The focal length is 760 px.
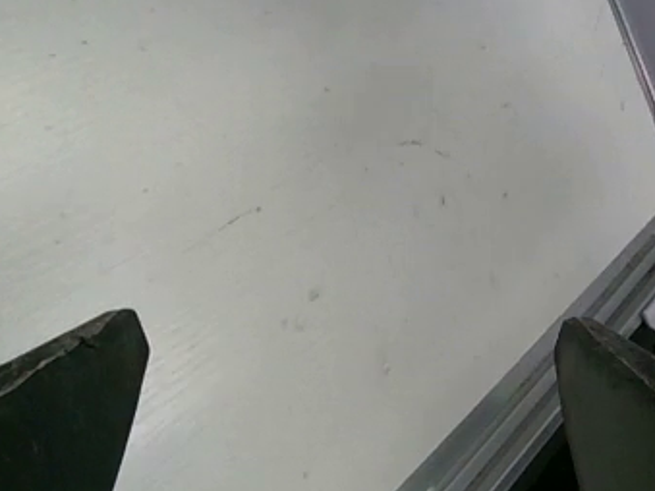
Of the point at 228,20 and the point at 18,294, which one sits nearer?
the point at 18,294

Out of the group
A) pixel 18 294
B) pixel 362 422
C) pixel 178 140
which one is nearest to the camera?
pixel 18 294

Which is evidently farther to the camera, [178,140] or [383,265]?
[383,265]

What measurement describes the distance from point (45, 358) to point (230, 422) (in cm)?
21.5

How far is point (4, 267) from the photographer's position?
0.916ft

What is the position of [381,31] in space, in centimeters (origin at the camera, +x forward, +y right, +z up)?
(39.8, 2.9, 11.2)

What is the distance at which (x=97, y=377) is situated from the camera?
0.432 ft

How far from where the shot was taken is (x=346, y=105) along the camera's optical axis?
379mm

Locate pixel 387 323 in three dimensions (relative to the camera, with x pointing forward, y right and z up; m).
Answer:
(0.379, 0.030, -0.039)

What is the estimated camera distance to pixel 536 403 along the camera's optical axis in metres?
0.442

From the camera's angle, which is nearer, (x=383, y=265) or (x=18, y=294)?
(x=18, y=294)

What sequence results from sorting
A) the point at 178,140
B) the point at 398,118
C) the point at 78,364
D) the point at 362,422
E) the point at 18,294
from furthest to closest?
the point at 398,118 → the point at 362,422 → the point at 178,140 → the point at 18,294 → the point at 78,364

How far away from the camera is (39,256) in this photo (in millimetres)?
287

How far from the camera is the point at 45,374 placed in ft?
0.370

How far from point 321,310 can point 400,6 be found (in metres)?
0.172

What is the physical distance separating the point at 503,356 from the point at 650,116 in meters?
0.240

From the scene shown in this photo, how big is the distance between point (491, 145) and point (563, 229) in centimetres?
7.7

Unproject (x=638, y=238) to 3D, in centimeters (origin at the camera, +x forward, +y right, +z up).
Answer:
(52.4, 22.1, 0.5)

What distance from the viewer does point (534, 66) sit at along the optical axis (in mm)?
470

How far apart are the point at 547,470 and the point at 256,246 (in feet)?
0.730

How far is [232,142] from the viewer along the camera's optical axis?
0.339 meters

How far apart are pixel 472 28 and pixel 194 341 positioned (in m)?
0.249

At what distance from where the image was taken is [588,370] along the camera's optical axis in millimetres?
125
